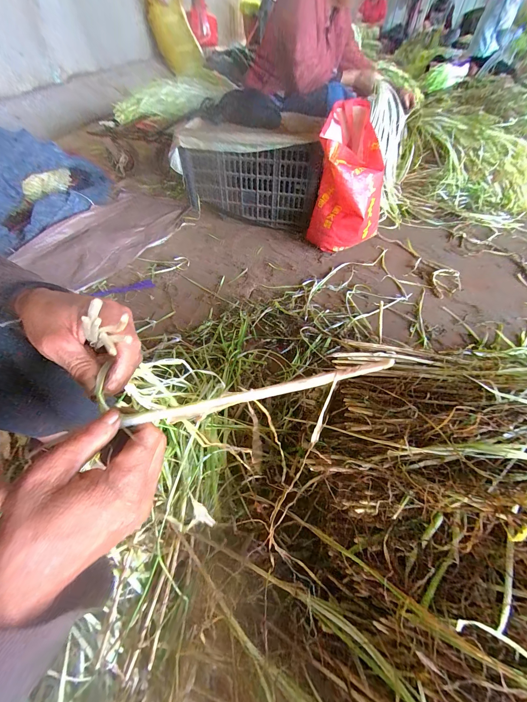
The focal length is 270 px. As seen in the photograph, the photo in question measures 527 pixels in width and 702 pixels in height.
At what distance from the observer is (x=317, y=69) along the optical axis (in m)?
1.033

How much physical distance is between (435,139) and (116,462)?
1.610 metres

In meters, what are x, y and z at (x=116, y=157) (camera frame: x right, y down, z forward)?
(-0.725, -0.953, 1.338)

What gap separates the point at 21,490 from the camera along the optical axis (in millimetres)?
149

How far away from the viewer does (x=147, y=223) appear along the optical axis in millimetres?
1085

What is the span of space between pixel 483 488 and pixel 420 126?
1.416 m

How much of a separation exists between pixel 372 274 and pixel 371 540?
2.725 ft

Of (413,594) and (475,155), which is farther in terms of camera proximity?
(475,155)

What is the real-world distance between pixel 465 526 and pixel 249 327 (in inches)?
23.17

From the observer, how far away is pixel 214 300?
821mm

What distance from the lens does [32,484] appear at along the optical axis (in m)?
0.152

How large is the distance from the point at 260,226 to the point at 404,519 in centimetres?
104.9

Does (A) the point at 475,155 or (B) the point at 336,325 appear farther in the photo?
(A) the point at 475,155

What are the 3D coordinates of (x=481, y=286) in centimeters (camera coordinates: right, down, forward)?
(72.8, -21.4, 90.5)

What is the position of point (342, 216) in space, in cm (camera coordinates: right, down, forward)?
(26.7, -45.8, 92.3)

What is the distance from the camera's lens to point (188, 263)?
93.5cm

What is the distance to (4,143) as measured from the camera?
1011 mm

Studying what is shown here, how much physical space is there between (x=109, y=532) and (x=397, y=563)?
1.059 feet

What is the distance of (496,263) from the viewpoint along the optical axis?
1.007 metres

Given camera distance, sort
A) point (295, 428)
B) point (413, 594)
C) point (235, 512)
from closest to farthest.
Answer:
point (413, 594), point (235, 512), point (295, 428)

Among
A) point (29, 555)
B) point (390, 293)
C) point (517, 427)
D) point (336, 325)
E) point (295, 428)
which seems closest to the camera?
point (29, 555)

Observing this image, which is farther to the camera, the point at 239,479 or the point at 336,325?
the point at 336,325

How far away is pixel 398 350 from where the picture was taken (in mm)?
444
